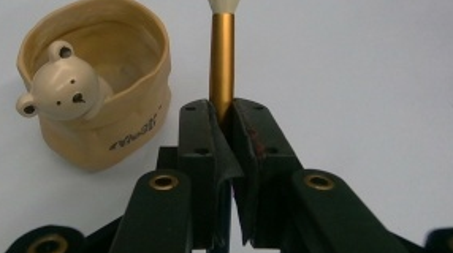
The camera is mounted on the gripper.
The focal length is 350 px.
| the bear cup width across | 96 millimeters |
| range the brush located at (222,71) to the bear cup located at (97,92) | 65 millimeters |
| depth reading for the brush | 113 millimeters |
